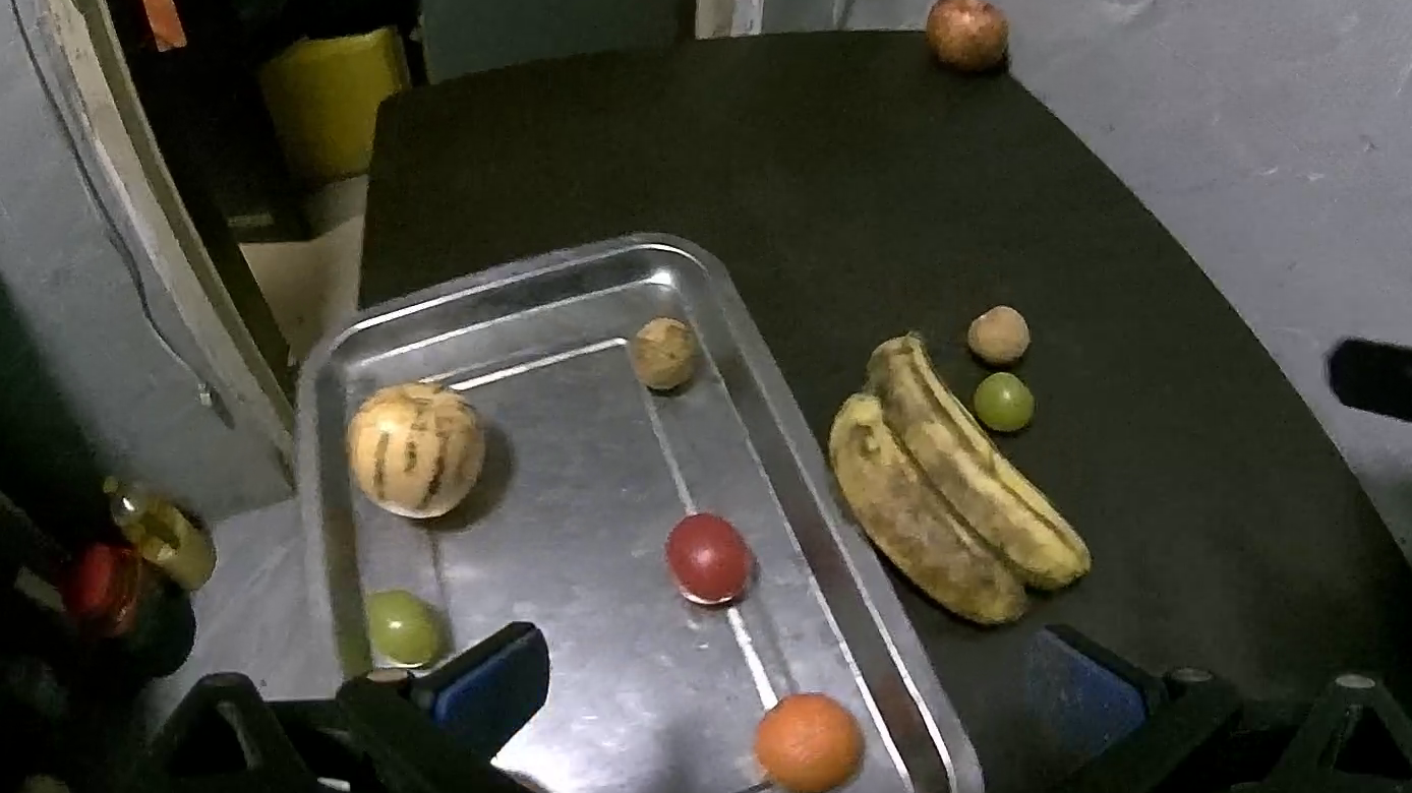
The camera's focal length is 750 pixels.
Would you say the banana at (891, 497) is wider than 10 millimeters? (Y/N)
Y

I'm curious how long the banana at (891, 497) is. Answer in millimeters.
roughly 97 millimeters

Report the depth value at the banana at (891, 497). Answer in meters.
roughly 0.266 meters

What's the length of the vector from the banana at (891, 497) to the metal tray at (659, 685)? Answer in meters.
roughly 0.106 meters

